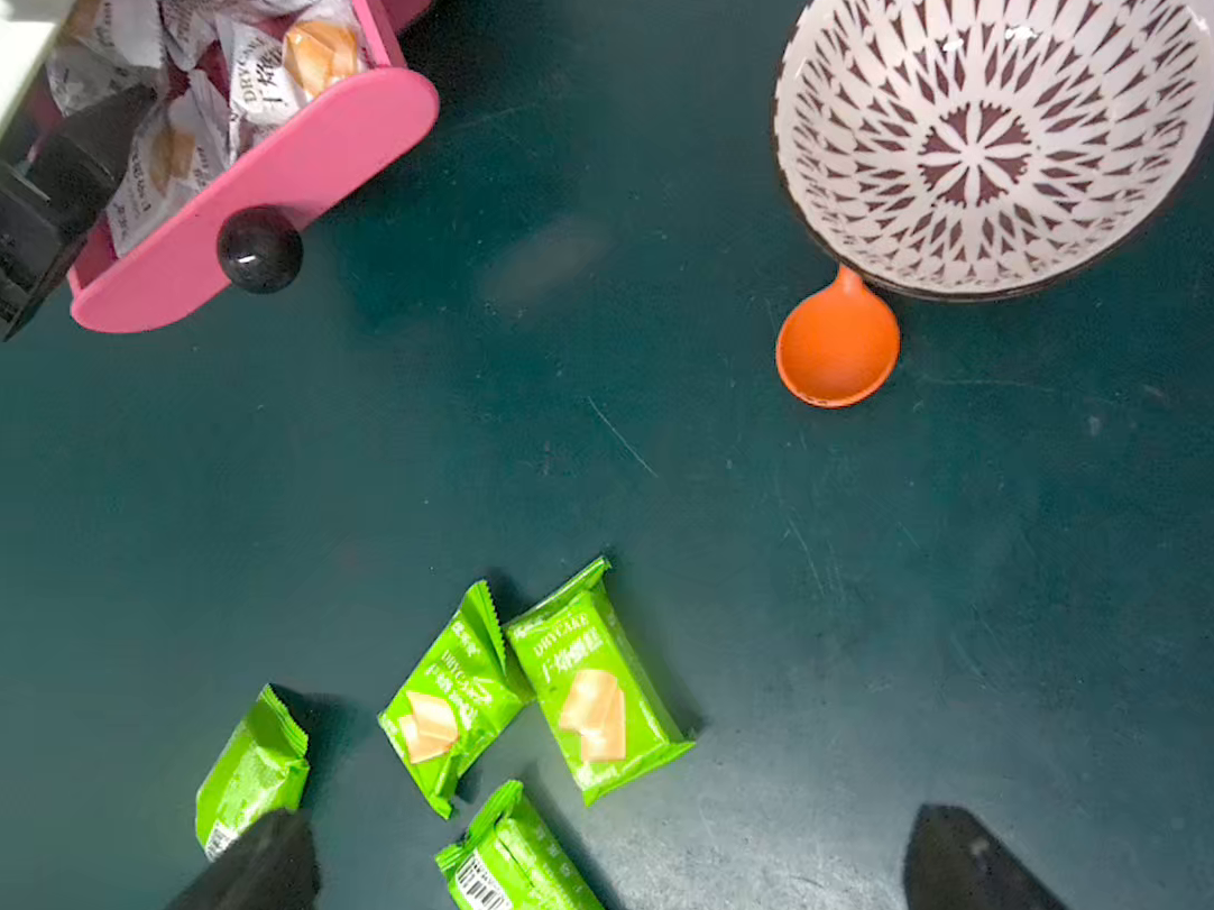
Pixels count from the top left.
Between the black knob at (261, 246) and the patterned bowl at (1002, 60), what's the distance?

26.2 cm

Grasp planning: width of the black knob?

3.0 cm

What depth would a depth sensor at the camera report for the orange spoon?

27.4 cm

